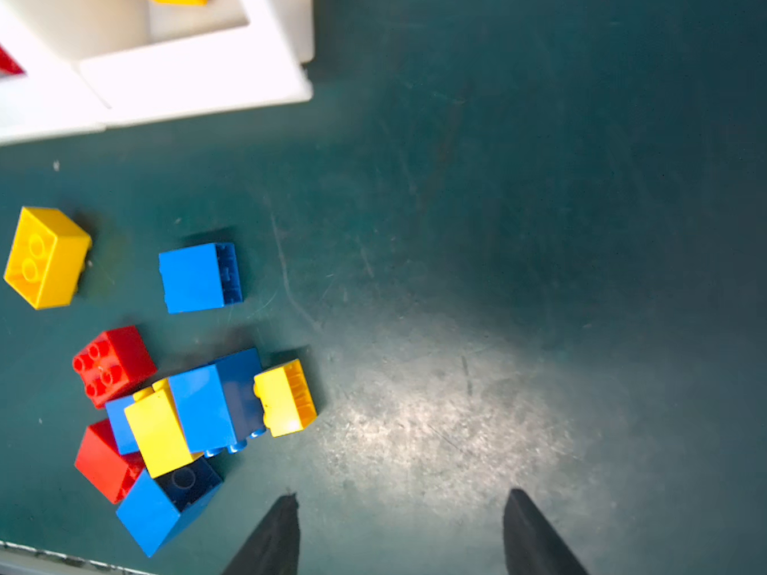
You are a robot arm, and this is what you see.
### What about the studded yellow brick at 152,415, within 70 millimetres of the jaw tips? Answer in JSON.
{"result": false}

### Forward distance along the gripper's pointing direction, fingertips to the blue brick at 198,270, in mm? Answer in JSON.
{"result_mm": 128}

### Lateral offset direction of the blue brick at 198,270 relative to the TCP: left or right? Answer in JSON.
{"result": "left"}

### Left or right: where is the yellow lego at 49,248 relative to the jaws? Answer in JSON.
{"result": "left"}

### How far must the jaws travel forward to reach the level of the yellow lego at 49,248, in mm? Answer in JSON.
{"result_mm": 157}

